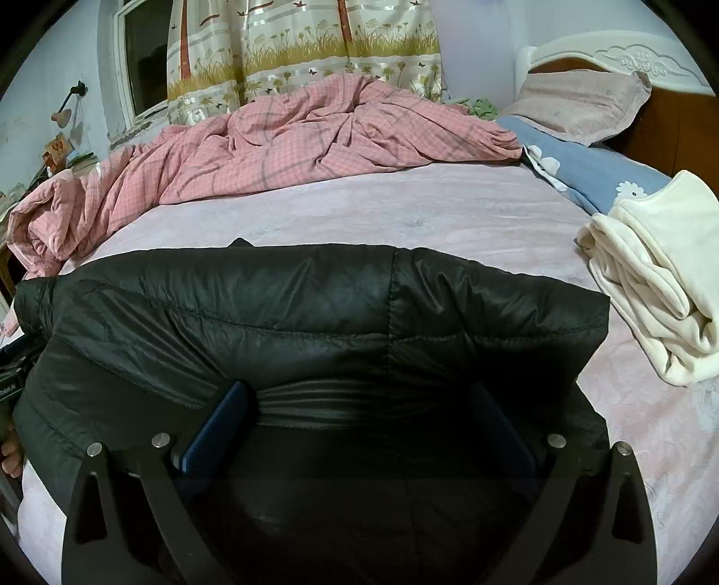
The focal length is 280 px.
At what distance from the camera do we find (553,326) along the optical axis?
85 mm

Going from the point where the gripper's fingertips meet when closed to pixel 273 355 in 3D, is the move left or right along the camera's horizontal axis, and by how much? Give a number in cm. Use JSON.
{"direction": "left", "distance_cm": 3.5}

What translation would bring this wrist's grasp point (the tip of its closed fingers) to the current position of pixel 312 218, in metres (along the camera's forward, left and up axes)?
(0.205, 0.060, 0.143)

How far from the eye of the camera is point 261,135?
0.552 metres

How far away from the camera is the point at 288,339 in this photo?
0.341 ft

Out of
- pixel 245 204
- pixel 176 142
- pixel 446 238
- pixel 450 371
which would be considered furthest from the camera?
pixel 176 142

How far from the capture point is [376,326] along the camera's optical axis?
0.098 meters

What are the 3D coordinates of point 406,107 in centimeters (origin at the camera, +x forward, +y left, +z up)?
(43.3, -9.3, 37.8)

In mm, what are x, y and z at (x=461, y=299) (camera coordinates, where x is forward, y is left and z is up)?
(93, -36, 1)

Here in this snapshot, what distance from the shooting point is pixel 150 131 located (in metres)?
0.910

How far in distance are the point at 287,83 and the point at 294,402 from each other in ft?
3.914

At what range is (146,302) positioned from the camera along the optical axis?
11.5 centimetres

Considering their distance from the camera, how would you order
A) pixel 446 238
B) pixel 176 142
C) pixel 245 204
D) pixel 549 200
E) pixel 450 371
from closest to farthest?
1. pixel 450 371
2. pixel 446 238
3. pixel 549 200
4. pixel 245 204
5. pixel 176 142

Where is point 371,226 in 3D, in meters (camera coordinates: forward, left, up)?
(0.303, -0.014, 0.087)

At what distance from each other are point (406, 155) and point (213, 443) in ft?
1.619

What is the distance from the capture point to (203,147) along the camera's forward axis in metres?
0.497

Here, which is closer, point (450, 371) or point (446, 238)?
point (450, 371)

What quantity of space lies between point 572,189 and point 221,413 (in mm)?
537

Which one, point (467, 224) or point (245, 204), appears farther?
point (245, 204)

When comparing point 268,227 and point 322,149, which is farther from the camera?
point 322,149

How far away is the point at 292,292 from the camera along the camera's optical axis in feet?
0.332

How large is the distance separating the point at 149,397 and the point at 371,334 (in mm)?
141

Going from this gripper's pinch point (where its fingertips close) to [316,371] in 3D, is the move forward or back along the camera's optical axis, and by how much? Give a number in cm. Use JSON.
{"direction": "back", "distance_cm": 2.4}

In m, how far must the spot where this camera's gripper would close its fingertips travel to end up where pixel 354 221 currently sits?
0.228

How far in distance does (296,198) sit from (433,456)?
389 mm

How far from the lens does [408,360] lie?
0.332 ft

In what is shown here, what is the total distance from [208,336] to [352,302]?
0.222ft
